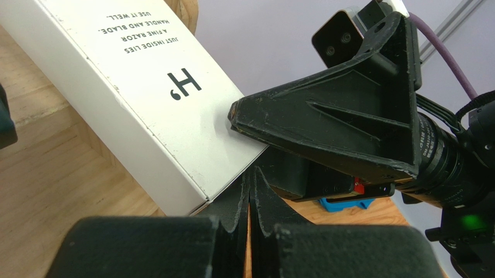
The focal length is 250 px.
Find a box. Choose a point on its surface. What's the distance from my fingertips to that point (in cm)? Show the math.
Where the fingertips would meet: at (249, 173), depth ≈ 14.9 cm
Box: at (121, 57), depth ≈ 9.4 cm
Forward = object depth − fingertip depth = 9.4 − 14.9 = -5.5 cm
Right of the fingertips ≈ -4.8 cm
Down from the fingertips ≈ -5.1 cm
Total distance = √(forward² + right² + down²) = √((-5.5)² + (-4.8)² + (-5.1)²) = 8.9 cm
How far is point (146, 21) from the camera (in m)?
0.111
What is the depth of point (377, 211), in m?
0.715
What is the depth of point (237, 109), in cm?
10.2
